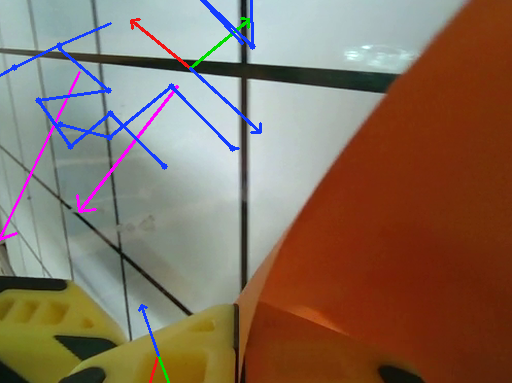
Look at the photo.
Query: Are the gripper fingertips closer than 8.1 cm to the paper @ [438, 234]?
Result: Yes
